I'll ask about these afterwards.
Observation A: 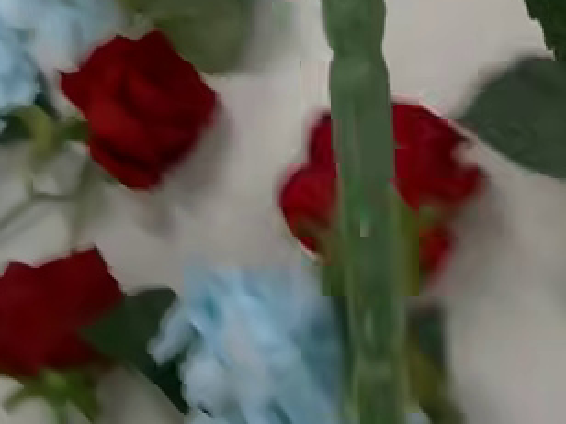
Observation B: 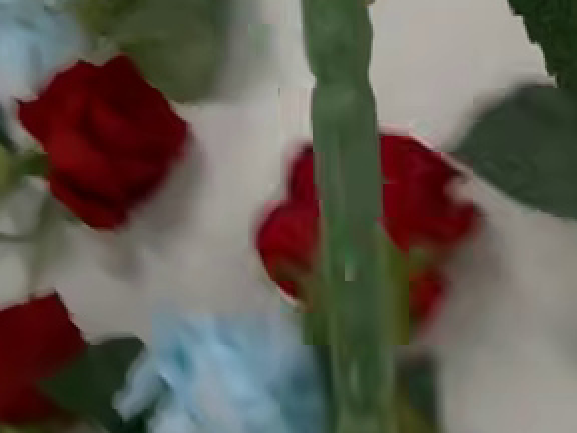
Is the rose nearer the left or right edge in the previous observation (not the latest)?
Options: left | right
left
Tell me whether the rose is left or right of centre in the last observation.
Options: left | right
left
